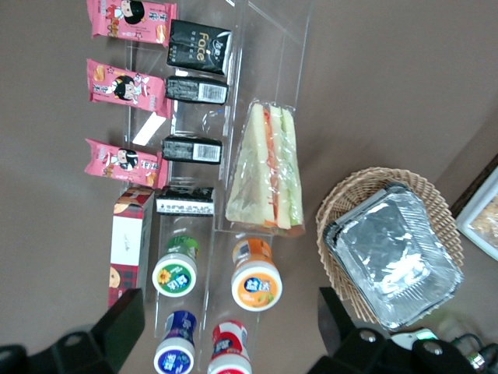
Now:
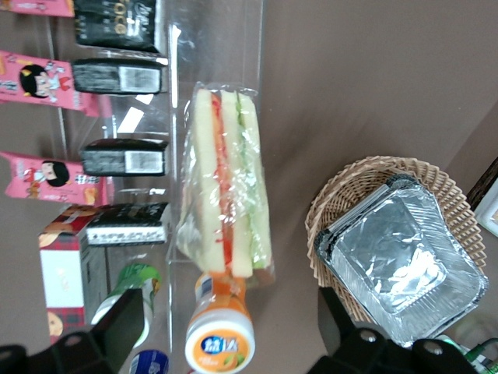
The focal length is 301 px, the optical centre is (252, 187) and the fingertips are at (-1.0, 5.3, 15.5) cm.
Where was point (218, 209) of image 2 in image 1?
[270, 183]
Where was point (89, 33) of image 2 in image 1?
[178, 58]
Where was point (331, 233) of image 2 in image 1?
[337, 225]
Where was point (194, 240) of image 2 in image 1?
[249, 205]
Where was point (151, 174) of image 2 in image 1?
[209, 163]
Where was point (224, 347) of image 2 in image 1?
[260, 287]
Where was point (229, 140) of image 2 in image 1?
[276, 140]
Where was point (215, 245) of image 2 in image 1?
[268, 205]
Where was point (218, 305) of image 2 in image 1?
[256, 258]
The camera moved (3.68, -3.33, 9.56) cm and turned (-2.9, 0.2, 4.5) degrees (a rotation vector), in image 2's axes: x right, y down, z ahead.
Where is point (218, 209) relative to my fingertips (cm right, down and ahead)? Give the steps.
Same point in image 1: (270, 183)
Lens distortion: small
With the camera's turn undone = (270, 183) rotated by (2.9, -0.2, -4.5) degrees = (268, 166)
Shift in x = 268 − 218 = 50 px
Pixels from centre = 268 − 252 = 16 px
Depth = (focal length × move right − pixels from centre × move ahead) ÷ shift = (301 × 3.68 − 16 × 9.56) ÷ 50 = (1107.68 − 152.96) ÷ 50 = 954.72 ÷ 50 = 19.1 cm
Right of the camera = (x − centre x) × depth ÷ focal length = (218 − 252) × 19.1 ÷ 301 = -2.2 cm
Down from the camera = (y − centre y) × depth ÷ focal length = (209 − 187) × 19.1 ÷ 301 = 1.4 cm
From the fingertips = (right, down, depth) − fingertips = (-2.2, 1.4, 19.1) − (-1.0, 5.3, 15.5) = (-1.2, -3.9, 3.6) cm
Between the fingers? no
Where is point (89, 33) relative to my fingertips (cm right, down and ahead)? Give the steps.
Same point in image 1: (178, 58)
Lens distortion: small
With the camera's turn undone = (178, 58) rotated by (2.9, -0.2, -4.5) degrees = (164, 46)
Shift in x = 164 − 89 = 75 px
Pixels from centre = 164 − 252 = -88 px
Depth = (focal length × move right − pixels from centre × move ahead) ÷ shift = (301 × 3.68 − (-88) × 9.56) ÷ 75 = (1107.68 − (-841.28)) ÷ 75 = 1948.96 ÷ 75 = 26.0 cm
Right of the camera ≈ -14.2 cm
Down from the camera ≈ -13.4 cm
From the fingertips = (right, down, depth) − fingertips = (-14.2, -13.4, 26.0) − (-1.0, 5.3, 15.5) = (-13.2, -18.7, 10.5) cm
Between the fingers? no
